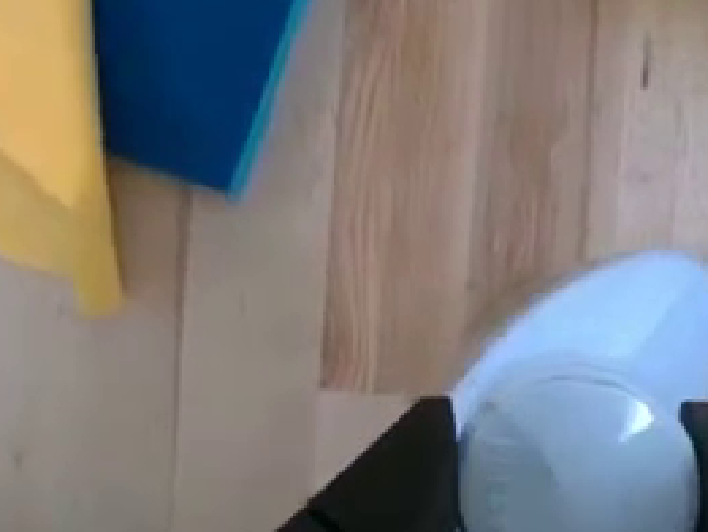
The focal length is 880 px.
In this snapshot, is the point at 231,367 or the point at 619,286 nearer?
the point at 619,286

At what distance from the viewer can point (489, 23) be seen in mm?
272

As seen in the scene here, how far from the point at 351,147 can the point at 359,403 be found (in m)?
0.079

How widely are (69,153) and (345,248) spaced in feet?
0.269

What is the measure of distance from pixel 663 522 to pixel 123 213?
0.760 feet

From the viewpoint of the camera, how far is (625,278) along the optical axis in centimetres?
11.8

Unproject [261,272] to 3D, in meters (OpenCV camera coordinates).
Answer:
(-0.027, 0.002, 0.282)

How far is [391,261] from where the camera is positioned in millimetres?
275

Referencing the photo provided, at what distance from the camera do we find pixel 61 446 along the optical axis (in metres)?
0.291

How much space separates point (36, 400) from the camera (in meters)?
0.292

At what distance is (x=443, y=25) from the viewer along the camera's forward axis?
274mm

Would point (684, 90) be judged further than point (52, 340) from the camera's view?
No

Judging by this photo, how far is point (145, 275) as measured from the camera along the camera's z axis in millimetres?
288

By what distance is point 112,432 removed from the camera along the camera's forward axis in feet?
0.946

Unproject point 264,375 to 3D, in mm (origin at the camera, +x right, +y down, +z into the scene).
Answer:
(-27, 34, 281)

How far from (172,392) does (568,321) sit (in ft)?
0.635

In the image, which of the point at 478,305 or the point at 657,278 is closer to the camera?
the point at 657,278

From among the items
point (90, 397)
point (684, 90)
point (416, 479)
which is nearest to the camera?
point (416, 479)

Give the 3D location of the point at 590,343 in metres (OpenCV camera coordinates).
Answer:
(0.030, 0.010, 0.107)

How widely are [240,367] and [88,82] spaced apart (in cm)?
9.4

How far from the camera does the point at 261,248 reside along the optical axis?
28.2 cm

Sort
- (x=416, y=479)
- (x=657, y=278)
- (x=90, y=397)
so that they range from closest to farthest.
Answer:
(x=416, y=479), (x=657, y=278), (x=90, y=397)

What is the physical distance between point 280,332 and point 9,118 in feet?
0.316
